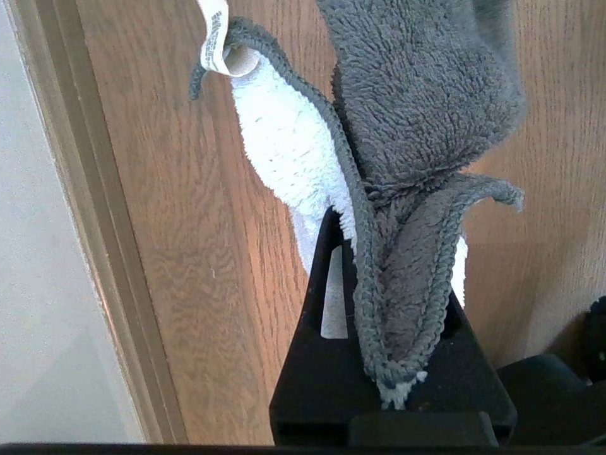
Between the spot at <542, 270> and the spot at <247, 417>, the one that lies farther from the camera is the spot at <247, 417>.
Given the spot at <603, 421> and the spot at <223, 233>, the farther one from the lens is the spot at <223, 233>.
The estimated distance from the spot at <603, 421> to the spot at <148, 135> is 20 inches.
